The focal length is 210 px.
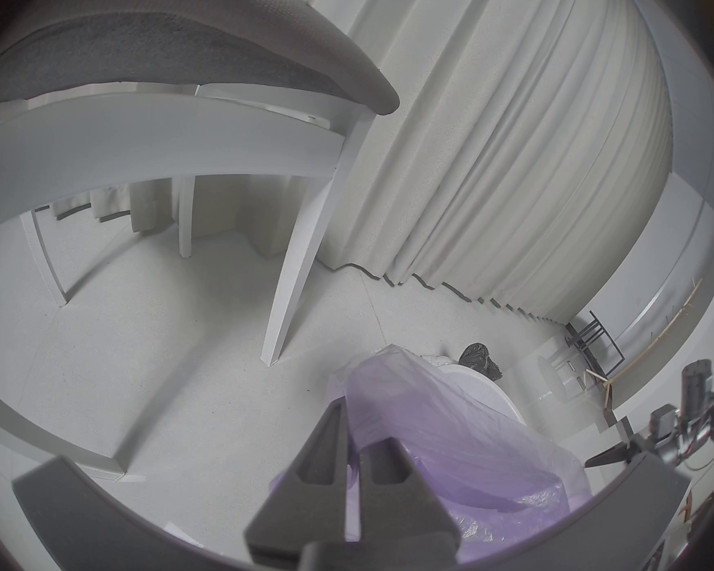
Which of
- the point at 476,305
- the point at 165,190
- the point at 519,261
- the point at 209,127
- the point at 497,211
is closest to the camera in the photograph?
the point at 209,127

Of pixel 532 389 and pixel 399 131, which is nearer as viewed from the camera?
pixel 399 131

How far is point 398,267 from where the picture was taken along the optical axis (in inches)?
28.74

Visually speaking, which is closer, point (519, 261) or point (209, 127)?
point (209, 127)

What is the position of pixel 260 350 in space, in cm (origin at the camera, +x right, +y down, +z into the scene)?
(-19.4, 13.2, 39.2)

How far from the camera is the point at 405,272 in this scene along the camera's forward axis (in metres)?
0.740

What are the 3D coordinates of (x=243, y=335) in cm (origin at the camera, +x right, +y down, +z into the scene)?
(-23.6, 10.3, 40.0)

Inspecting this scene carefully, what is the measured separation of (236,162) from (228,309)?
0.413 meters

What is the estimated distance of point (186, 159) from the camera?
0.072 metres

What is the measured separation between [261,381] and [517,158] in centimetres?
97.9

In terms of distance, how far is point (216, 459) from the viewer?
0.710ft

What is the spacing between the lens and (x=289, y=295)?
10.47 inches

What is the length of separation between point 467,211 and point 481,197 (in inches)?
3.05

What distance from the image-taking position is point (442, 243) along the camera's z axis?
2.623ft

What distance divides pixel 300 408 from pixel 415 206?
0.593 m

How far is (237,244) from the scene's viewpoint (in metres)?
0.585

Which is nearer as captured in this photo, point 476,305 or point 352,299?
point 352,299

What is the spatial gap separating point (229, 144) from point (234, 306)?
1.420ft

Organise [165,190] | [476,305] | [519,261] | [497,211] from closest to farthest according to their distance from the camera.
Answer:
[165,190]
[497,211]
[519,261]
[476,305]

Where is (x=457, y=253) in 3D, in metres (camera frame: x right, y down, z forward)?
(0.408, -0.130, 0.817)

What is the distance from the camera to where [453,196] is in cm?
60.8

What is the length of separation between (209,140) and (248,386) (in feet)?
1.237

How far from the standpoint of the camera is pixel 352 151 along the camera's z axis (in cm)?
17.2
